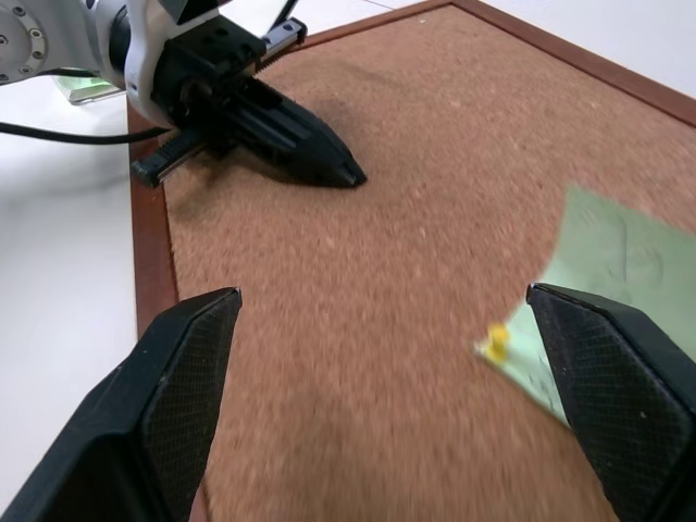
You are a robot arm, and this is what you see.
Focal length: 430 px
In three-dimensional space, how far apart are point [443, 245] and the yellow pushpin near [497, 342]? Answer: 2 inches
Give me the range from the camera to the yellow pushpin near [497, 342]. Answer: 6 inches
Under 10 inches from the camera, point [438, 335]? Answer: yep
Could you estimate how far point [516, 468] is from the camera? Answer: 5 inches
Say the depth of point [443, 245]. Answer: 7 inches
